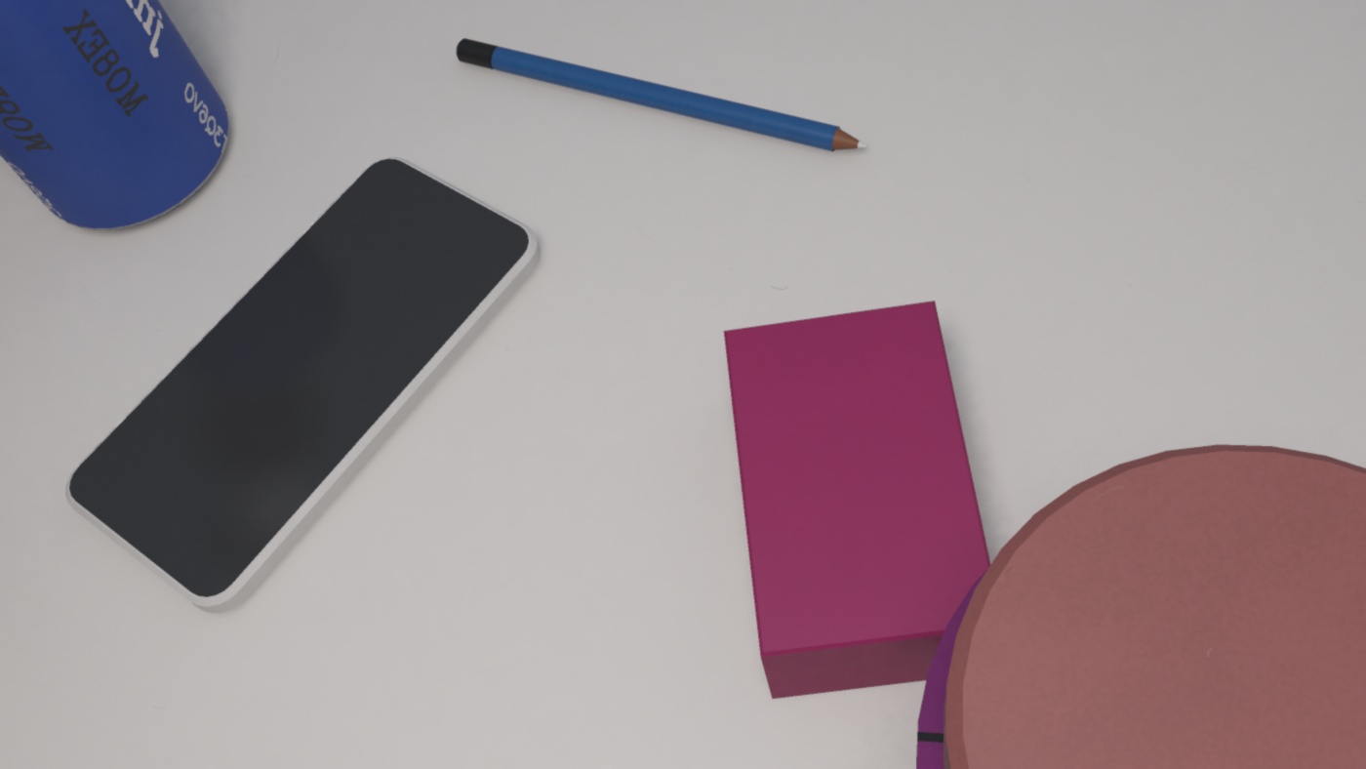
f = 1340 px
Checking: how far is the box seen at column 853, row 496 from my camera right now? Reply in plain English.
The z-distance from the camera to the box seen at column 853, row 496 is 12.4 inches.

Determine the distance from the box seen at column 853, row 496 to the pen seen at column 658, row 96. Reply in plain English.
The distance from the box seen at column 853, row 496 to the pen seen at column 658, row 96 is 6.5 inches.

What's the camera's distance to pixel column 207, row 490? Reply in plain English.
The distance between the lens and pixel column 207, row 490 is 14.5 inches.

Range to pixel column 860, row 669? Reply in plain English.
The distance from the camera to pixel column 860, row 669 is 12.3 inches.

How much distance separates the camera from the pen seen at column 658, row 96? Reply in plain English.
In camera coordinates, the pen seen at column 658, row 96 has a depth of 16.5 inches.

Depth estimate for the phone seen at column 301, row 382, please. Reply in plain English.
From the viewpoint of this photo, the phone seen at column 301, row 382 is 15.1 inches away.

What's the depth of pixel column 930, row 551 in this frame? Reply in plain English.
The z-distance from the camera to pixel column 930, row 551 is 12.0 inches.

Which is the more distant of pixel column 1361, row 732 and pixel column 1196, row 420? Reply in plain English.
Between pixel column 1361, row 732 and pixel column 1196, row 420, the one lying at greater depth is pixel column 1196, row 420.

